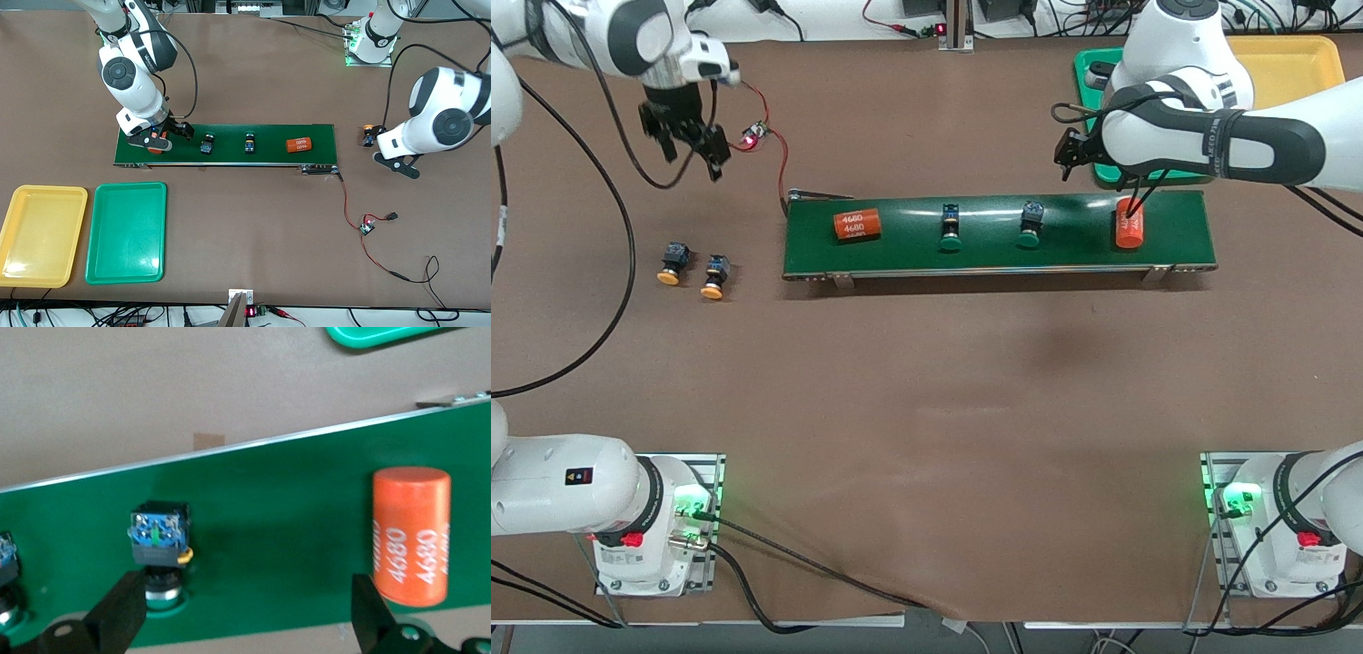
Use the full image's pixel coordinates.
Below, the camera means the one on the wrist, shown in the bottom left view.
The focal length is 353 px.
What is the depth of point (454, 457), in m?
0.24
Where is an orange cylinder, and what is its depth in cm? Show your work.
Location: (411, 535)
Edge pixels: (373, 536), (448, 536)
Size in the image = 448 - 373 = 75 px
True size ≈ 4.6 cm
Depth = focal length · true size / size in the image = 353 · 4.6 / 75 = 21.7 cm
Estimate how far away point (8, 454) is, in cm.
34.7
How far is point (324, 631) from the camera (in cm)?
35.2
